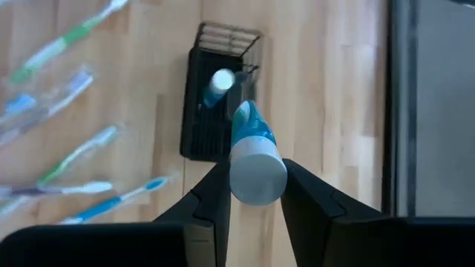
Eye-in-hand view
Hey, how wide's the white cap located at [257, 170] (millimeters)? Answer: 22 mm
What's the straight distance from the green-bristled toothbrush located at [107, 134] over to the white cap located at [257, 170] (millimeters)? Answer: 297 mm
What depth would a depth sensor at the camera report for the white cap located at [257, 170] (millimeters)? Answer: 90 mm
